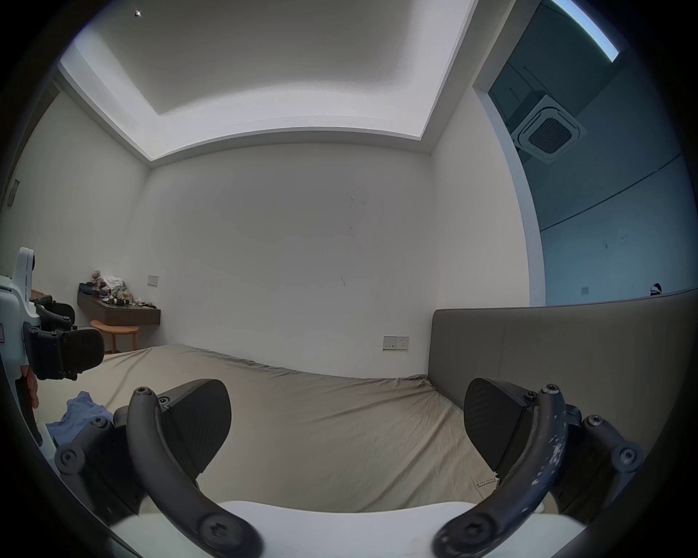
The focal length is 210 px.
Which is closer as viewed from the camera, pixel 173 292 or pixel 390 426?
pixel 390 426

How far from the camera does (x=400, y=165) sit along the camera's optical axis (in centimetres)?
155.1

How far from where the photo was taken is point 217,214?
4.803 feet

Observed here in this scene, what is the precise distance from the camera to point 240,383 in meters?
0.943

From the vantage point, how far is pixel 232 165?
1.532 metres

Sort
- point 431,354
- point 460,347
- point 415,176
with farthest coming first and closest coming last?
point 415,176, point 431,354, point 460,347

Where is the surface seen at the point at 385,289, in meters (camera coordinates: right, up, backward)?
(0.252, -0.069, -1.404)

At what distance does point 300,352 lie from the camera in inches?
52.58

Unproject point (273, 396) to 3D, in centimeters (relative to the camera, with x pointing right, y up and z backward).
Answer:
(-37.4, -57.7, -87.3)

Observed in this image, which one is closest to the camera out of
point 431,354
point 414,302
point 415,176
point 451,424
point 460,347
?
point 451,424

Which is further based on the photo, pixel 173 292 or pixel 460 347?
pixel 173 292

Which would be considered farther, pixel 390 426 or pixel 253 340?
pixel 253 340

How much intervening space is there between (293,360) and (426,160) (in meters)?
1.965

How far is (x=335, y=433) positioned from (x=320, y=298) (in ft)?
2.931

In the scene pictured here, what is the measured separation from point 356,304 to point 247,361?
87.6 cm

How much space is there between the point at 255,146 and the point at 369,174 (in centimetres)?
112.6

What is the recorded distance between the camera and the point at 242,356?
131.6cm

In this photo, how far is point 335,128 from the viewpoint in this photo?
1.423 m

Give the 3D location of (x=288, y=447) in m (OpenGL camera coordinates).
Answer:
(-0.197, -0.546, -0.508)

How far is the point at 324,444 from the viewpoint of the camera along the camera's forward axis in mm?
552

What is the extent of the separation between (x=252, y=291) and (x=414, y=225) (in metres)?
1.299

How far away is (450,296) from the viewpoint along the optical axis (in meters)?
1.212

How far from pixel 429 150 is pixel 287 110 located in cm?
135.2
